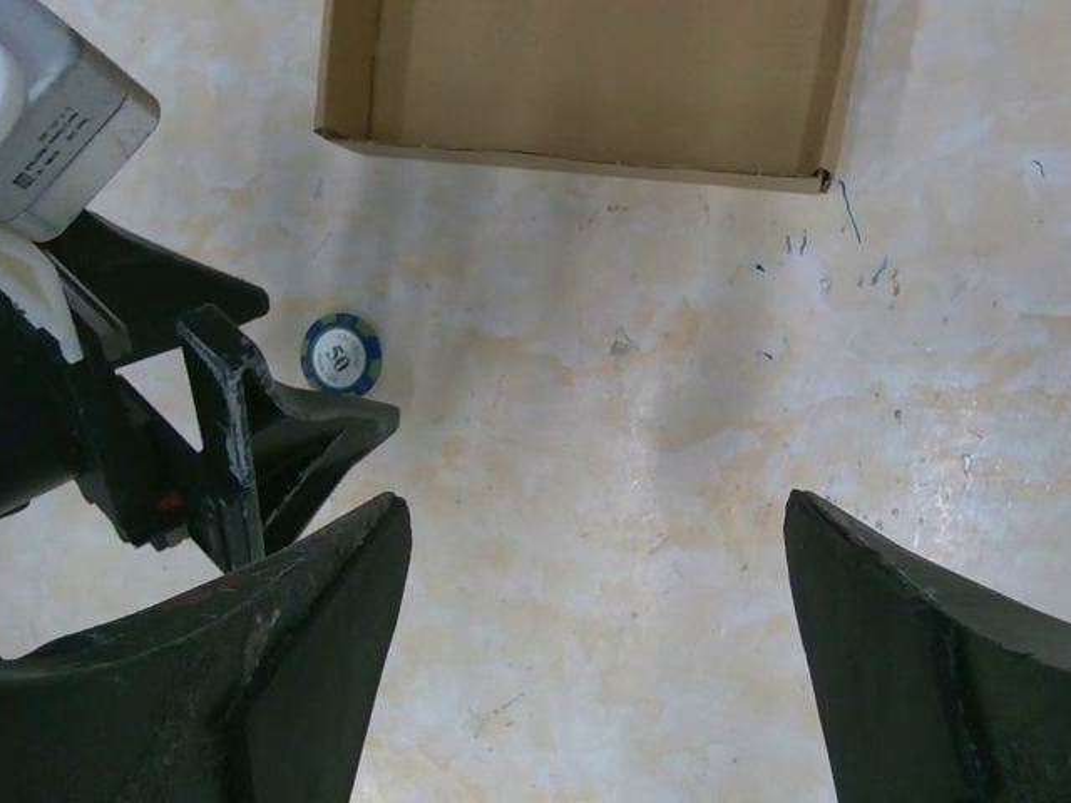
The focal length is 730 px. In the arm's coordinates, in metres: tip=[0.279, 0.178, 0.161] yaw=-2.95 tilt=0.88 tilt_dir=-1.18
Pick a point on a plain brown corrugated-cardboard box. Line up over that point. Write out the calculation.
Plain brown corrugated-cardboard box: pixel (686, 91)
Going straight down, the gripper lands at: (689, 454)
Gap right in the image: about -0.001 m
Gap up in the image: about 0.143 m
Image right, in the arm's axes = (cos(yaw), sin(yaw)) = (cos(-2.95), sin(-2.95)) = (-0.982, -0.190)
Image up, in the arm's axes = (-sin(yaw), cos(yaw)) = (0.190, -0.982)
Move = gap right * image right + gap up * image up = -0.001 * (-0.982, -0.190) + 0.143 * (0.190, -0.982) = (0.028, -0.140) m
New position = tip + move = (0.279, 0.178) + (0.028, -0.140) = (0.307, 0.038) m
Length of the move = sqrt(0.028^2 + (-0.140)^2) = 0.143 m
Lined up already (within 0.02 m)? 0.143 >= 0.02, so no
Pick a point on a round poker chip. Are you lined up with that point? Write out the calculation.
Round poker chip: pixel (342, 358)
Going straight down, the gripper lands at: (689, 454)
Gap right in the image: about -0.155 m
Gap up in the image: about 0.039 m
Image right, in the arm's axes = (cos(yaw), sin(yaw)) = (cos(-2.95), sin(-2.95)) = (-0.982, -0.190)
Image up, in the arm's axes = (-sin(yaw), cos(yaw)) = (0.190, -0.982)
Move = gap right * image right + gap up * image up = -0.155 * (-0.982, -0.190) + 0.039 * (0.190, -0.982) = (0.160, -0.009) m
New position = tip + move = (0.279, 0.178) + (0.160, -0.009) = (0.439, 0.169) m
Length of the move = sqrt(0.160^2 + (-0.009)^2) = 0.160 m
Lined up (within 0.02 m)? 0.160 >= 0.02, so no
